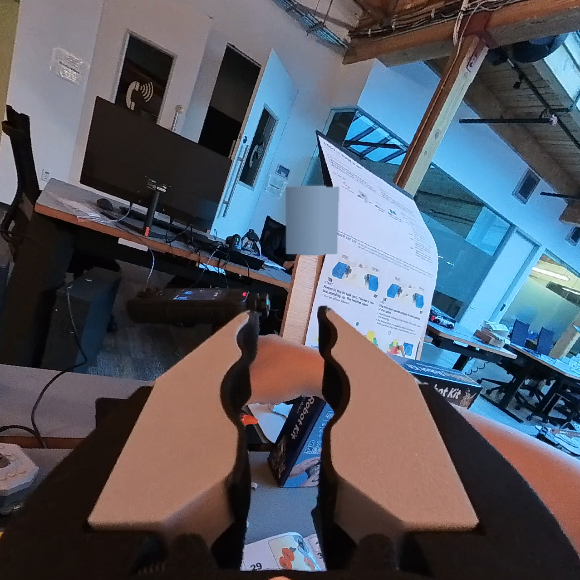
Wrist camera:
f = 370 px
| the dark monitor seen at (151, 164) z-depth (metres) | 1.58 |
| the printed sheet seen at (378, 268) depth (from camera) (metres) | 0.64 |
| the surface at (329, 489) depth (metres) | 0.07 |
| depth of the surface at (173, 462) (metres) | 0.07 |
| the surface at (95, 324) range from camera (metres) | 1.68 |
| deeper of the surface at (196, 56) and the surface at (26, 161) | surface at (196, 56) |
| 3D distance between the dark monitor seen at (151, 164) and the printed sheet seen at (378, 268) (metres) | 1.26 |
